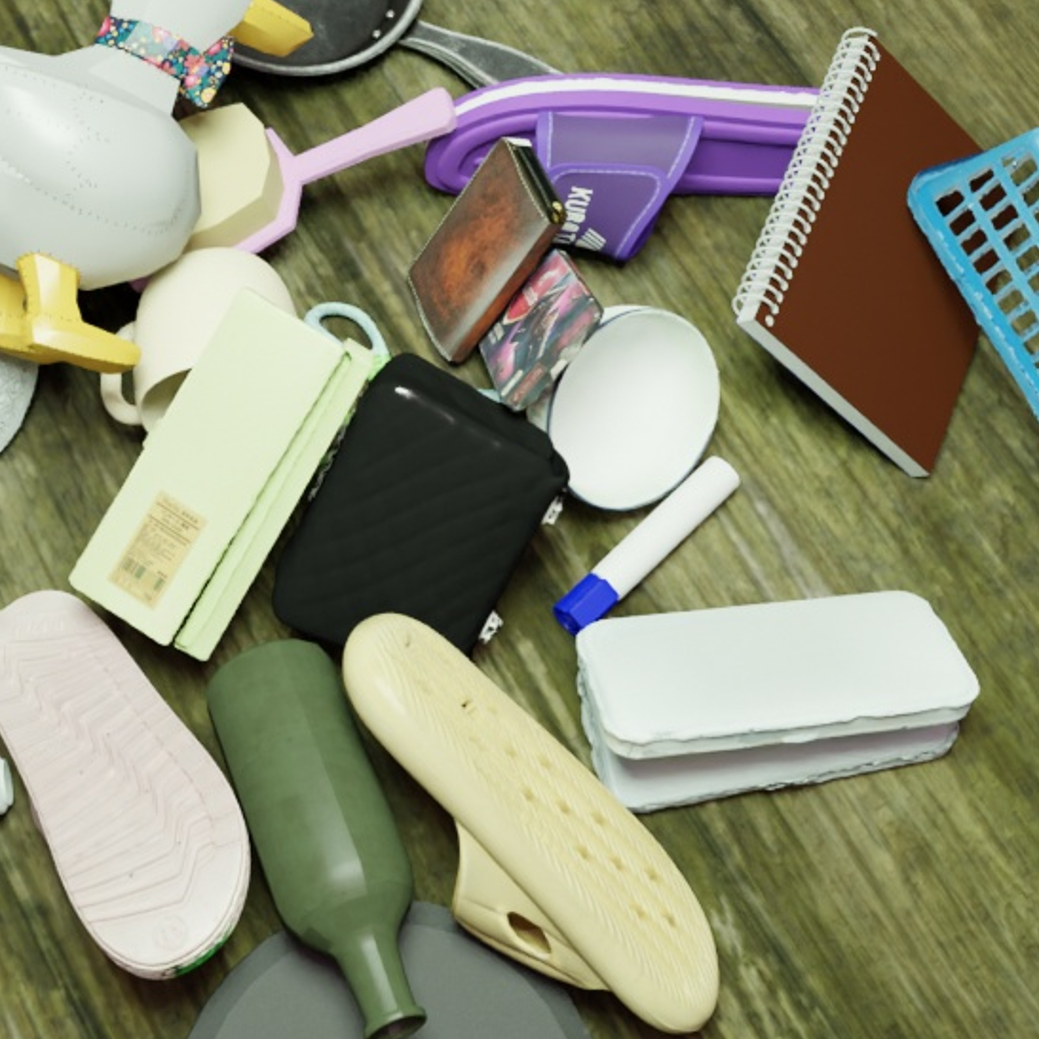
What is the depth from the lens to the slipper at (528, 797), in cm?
89.5
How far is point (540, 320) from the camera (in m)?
0.973
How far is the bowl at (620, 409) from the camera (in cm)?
100.3
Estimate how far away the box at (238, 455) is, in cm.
94.3
